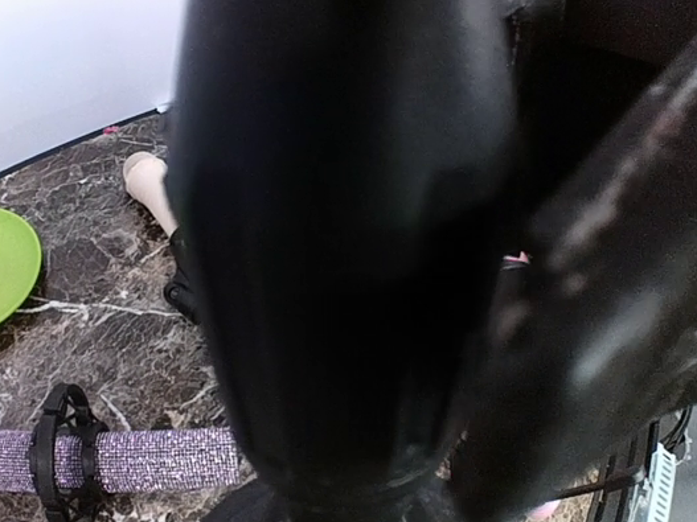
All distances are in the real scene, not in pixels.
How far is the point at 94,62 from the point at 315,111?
567 mm

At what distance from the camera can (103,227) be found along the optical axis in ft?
1.340

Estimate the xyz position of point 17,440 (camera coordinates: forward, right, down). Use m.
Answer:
(0.209, -0.199, 0.110)

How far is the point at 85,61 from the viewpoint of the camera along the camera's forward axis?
0.440 meters

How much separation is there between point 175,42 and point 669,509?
0.869m

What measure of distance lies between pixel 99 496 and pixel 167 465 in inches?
1.88

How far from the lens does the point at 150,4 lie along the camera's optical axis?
0.465 metres

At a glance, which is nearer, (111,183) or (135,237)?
(135,237)

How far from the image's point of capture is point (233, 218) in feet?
0.127

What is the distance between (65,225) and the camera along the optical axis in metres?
0.392

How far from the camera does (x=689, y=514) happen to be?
385mm

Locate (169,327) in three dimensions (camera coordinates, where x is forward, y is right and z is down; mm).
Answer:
(366, -153, 57)

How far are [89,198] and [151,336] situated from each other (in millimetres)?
184

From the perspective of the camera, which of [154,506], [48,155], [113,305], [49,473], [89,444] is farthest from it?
[48,155]

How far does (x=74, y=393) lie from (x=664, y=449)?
62.8 centimetres

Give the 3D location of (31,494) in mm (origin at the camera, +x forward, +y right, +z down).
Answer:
(232, -219, 164)

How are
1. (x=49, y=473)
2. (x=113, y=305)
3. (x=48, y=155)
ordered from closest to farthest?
1. (x=49, y=473)
2. (x=113, y=305)
3. (x=48, y=155)

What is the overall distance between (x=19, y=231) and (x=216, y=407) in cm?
25.0

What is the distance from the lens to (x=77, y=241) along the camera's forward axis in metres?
0.385

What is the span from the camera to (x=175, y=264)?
41.0 cm

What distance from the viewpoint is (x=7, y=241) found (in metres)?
0.341

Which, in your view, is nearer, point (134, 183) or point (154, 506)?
point (154, 506)
